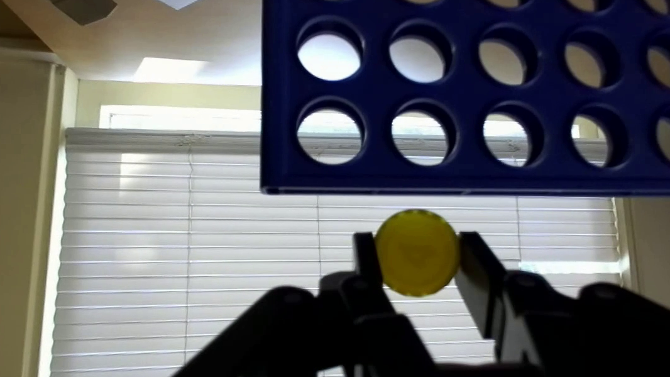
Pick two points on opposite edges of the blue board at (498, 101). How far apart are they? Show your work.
Actual size ~ 7.3 cm
Edge pixels: (498, 6), (498, 194)
Size in pixels = 194 - 6 = 188 px
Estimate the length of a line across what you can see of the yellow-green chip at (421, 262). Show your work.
Actual size ~ 3.0 cm
Edge pixels: (408, 209), (429, 294)
Size in pixels = sqrt((429 - 408)**2 + (294 - 209)**2) = 88 px
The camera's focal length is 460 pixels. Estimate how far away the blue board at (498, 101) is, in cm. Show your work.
Depth = focal length * actual size / size in pixels = 460 * 7.3 / 188 = 17.9 cm
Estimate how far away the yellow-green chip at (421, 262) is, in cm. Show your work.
Depth = focal length * actual size / size in pixels = 460 * 3.0 / 88 = 15.7 cm
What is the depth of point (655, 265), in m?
0.749
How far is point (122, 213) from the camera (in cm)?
67.9
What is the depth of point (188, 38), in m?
0.541
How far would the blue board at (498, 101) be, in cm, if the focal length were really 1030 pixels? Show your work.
Depth = focal length * actual size / size in pixels = 1030 * 7.3 / 188 = 40.0 cm
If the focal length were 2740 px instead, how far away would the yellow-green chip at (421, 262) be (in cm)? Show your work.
Depth = focal length * actual size / size in pixels = 2740 * 3.0 / 88 = 93.4 cm
